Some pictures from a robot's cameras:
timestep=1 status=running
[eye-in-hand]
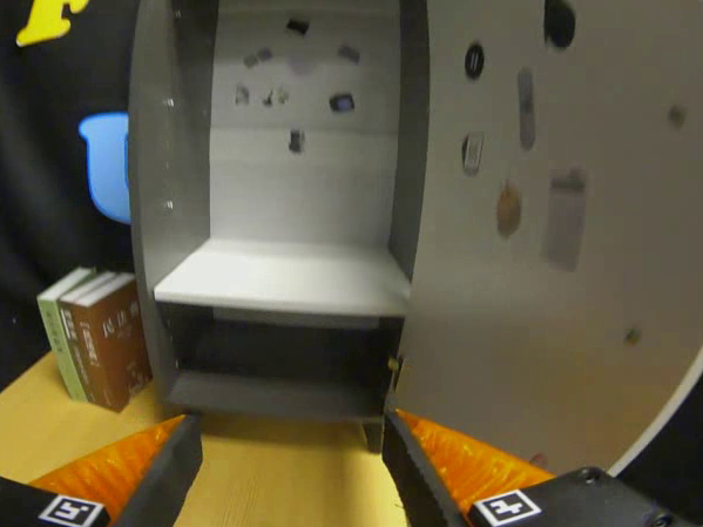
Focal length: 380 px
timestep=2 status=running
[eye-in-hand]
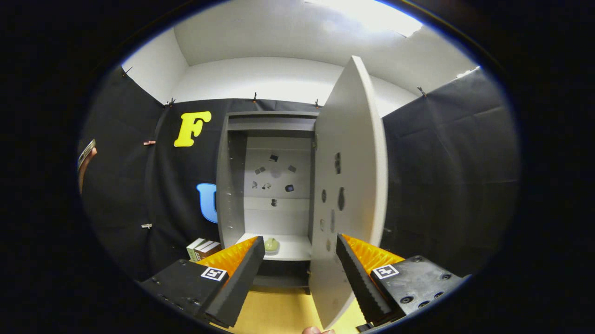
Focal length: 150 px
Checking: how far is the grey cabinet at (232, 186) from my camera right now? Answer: 61cm
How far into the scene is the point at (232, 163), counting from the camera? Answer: 60cm
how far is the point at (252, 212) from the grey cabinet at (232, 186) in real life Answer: 24cm
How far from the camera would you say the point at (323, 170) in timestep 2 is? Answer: 43cm
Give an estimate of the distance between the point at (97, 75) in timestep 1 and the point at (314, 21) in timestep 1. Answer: 47cm
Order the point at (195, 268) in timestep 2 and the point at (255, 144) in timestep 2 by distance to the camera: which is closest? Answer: the point at (195, 268) in timestep 2
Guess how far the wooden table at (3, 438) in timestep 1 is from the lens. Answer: 39cm
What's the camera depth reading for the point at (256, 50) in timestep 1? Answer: 60cm
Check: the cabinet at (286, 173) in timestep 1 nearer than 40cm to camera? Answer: no
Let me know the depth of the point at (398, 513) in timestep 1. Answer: 43cm
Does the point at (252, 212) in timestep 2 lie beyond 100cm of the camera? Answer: no
